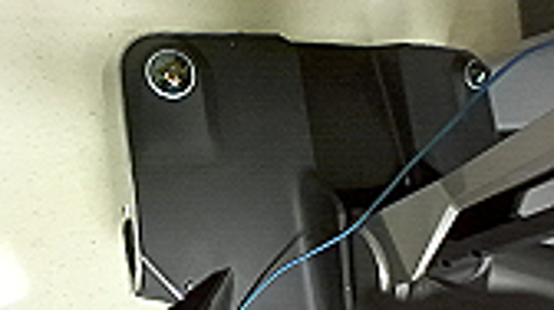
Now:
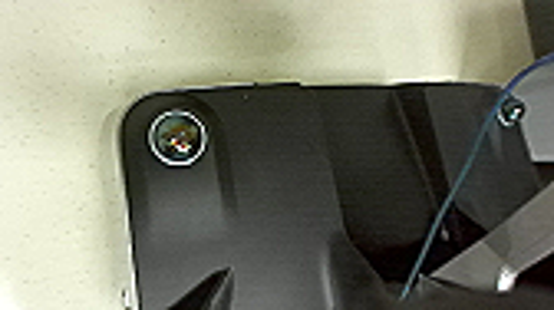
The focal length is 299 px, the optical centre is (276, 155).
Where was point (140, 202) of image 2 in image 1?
[138, 128]
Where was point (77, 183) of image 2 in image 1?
[79, 127]
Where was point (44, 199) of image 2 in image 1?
[49, 140]
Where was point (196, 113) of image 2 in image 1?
[188, 54]
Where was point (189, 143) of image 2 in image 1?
[179, 77]
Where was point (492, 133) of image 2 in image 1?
[460, 94]
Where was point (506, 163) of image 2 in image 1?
[469, 122]
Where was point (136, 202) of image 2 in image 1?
[135, 126]
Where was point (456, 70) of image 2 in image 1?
[443, 42]
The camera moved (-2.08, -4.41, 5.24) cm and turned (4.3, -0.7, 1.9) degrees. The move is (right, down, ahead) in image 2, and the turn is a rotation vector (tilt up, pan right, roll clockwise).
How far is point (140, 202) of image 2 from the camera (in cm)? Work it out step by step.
Same point in image 1: (138, 128)
Lens distortion: small
Corrected for the turn = (138, 128) rotated by (-4.3, 0.7, -1.9) degrees = (142, 155)
Parallax in y = 155 − 202 = -47 px
Pixels from centre = 155 − 155 = 0 px
Depth = (focal length × move down − pixels from centre × move ahead) / parallax = (299 × (-4.41) − 0 × 5.24) / (-47) = (-1318.59 − 0) / (-47) = -1318.59 / (-47) = 28.1 cm
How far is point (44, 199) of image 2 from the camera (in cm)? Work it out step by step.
Same point in image 1: (49, 140)
Lens distortion: small
Corrected for the turn = (49, 140) rotated by (-4.3, 0.7, -1.9) degrees = (55, 170)
Parallax in y = 170 − 199 = -29 px
Pixels from centre = 170 − 155 = 15 px
Depth = (focal length × move down − pixels from centre × move ahead) / parallax = (299 × (-4.41) − 15 × 5.24) / (-29) = (-1318.59 − 78.6) / (-29) = -1397.19 / (-29) = 48.2 cm
